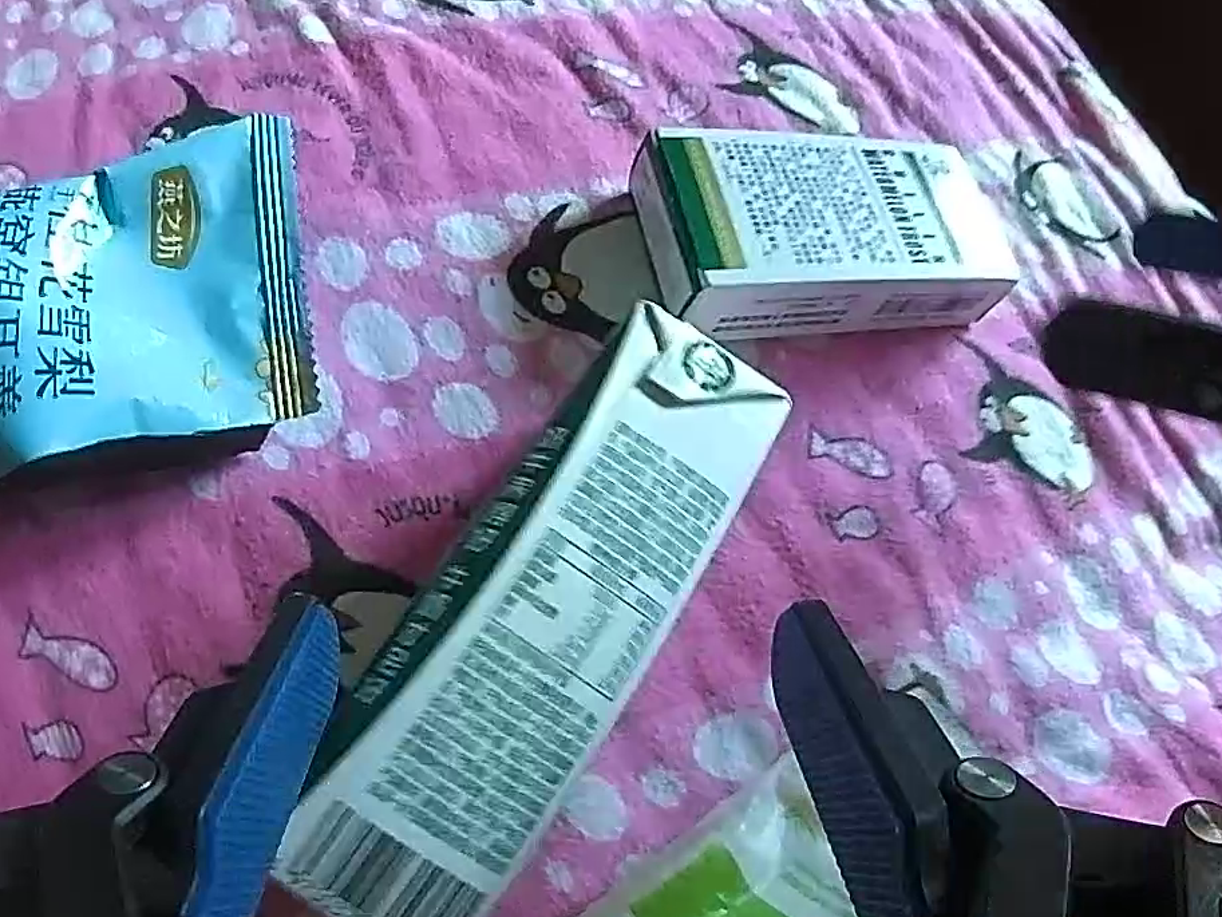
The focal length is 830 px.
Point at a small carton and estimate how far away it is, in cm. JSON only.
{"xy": [457, 747], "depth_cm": 11.2}
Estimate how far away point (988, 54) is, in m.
0.299
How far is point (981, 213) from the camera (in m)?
0.217
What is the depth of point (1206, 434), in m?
0.232
